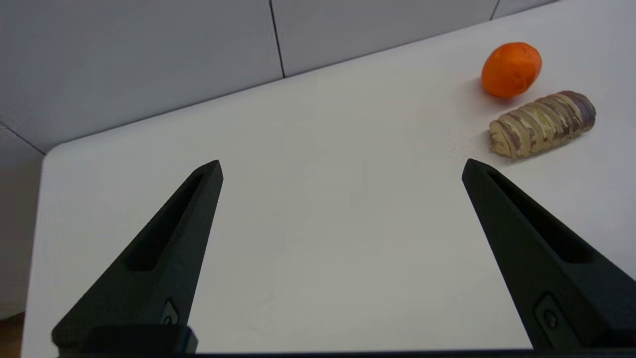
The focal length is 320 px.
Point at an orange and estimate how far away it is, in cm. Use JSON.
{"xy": [511, 70], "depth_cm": 44.7}
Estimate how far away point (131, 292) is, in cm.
6.8
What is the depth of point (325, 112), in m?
0.50
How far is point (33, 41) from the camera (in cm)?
37.7
